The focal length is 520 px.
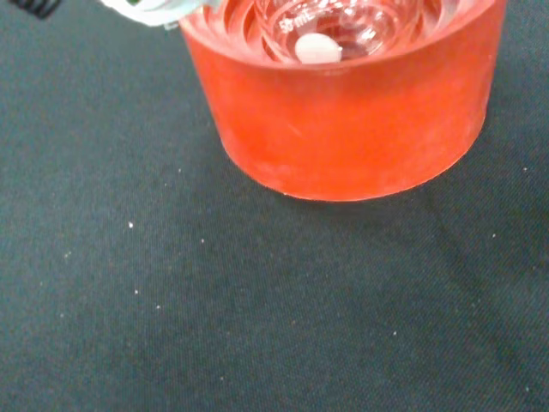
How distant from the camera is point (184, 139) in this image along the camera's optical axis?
18.8cm

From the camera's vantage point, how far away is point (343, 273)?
0.469 feet

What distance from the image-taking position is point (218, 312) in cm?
14.2

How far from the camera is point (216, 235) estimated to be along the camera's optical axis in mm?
159

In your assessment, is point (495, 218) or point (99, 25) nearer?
point (495, 218)

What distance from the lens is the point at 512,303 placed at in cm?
13.0

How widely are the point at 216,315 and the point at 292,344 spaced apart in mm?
23

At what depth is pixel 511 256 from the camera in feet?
0.453

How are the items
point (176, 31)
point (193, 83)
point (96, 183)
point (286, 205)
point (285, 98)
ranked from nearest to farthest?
point (285, 98)
point (286, 205)
point (96, 183)
point (193, 83)
point (176, 31)

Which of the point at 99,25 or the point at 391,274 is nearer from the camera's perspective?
the point at 391,274

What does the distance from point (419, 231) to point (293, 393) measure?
0.056 metres

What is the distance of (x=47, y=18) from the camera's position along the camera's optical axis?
9.91 inches

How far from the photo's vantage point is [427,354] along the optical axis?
12.6cm

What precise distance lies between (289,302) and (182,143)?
7.7 centimetres

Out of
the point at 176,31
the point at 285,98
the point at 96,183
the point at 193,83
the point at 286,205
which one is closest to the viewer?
the point at 285,98

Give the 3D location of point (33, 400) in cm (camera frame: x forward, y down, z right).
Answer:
(13.5, 5.0, -6.2)

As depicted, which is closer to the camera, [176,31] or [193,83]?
[193,83]

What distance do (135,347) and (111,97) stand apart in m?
0.113

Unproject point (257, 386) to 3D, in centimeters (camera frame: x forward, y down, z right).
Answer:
(12.7, 4.4, -0.5)

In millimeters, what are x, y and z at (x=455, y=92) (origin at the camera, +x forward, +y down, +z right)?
(137, -30, 46)

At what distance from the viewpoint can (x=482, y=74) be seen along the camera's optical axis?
142 mm

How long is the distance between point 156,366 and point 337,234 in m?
0.061

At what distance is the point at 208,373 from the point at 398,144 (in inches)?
3.05
